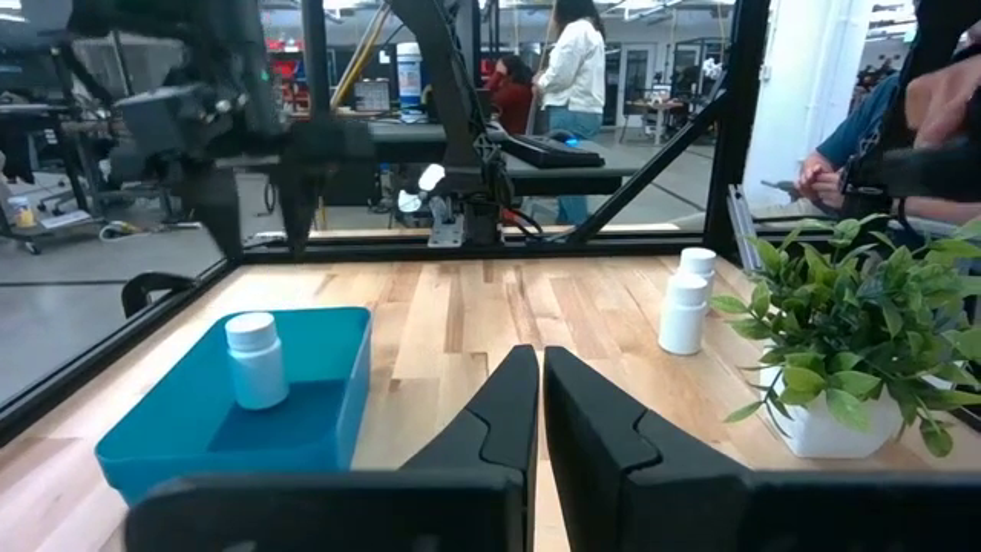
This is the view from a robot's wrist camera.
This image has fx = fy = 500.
**Question:** Would the bottle seen at (261, 385) sit on the right once the photo is rotated through 180 degrees?
(A) yes
(B) no
**Answer:** A

**Question:** Drag the bottle seen at (261, 385) horizontally toward the nearest side edge of the frame. Which of its sides is at the back, right or left?
(A) right
(B) left
**Answer:** A

